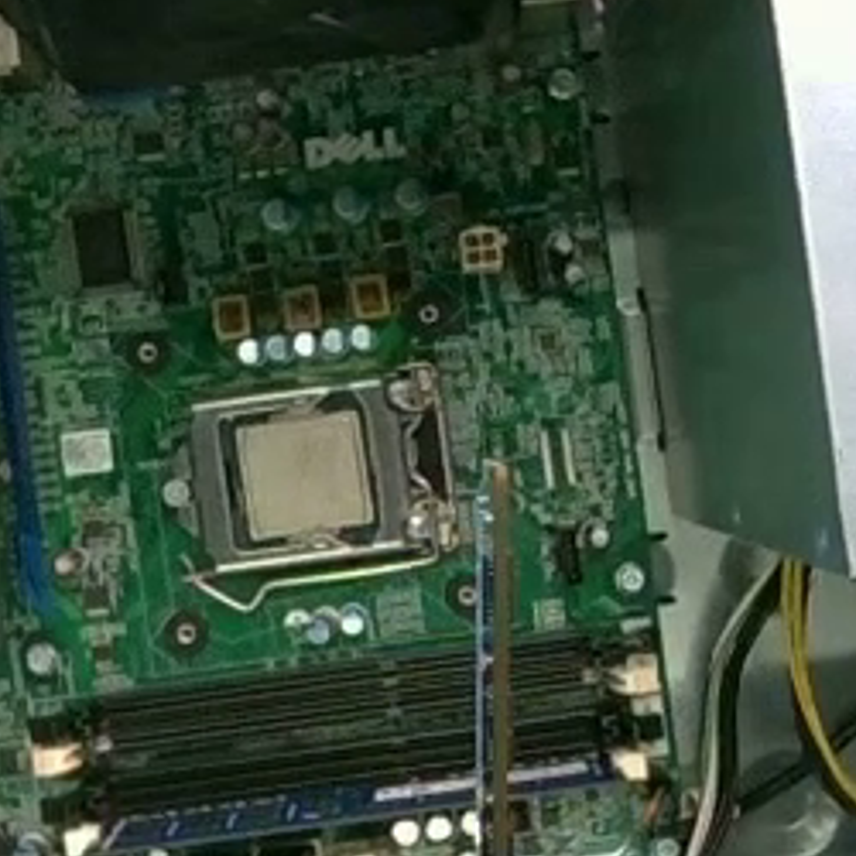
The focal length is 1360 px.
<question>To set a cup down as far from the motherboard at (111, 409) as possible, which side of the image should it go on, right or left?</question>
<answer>right</answer>
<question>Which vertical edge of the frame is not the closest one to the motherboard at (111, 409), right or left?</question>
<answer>right</answer>
